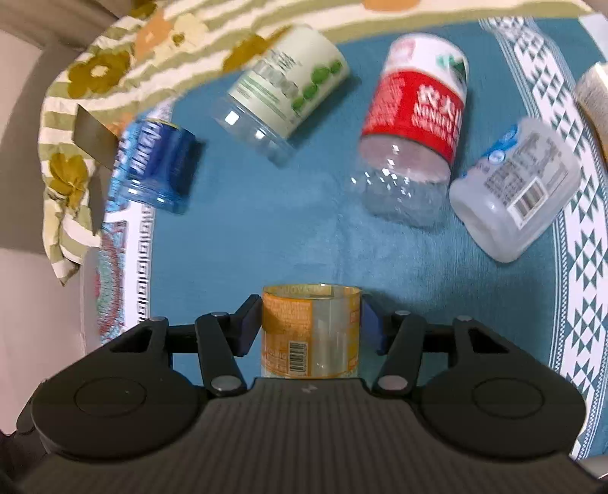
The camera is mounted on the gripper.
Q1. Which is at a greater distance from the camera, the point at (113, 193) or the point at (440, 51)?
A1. the point at (113, 193)

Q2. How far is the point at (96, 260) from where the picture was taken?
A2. around 325 mm

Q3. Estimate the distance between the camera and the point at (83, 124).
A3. around 554 mm

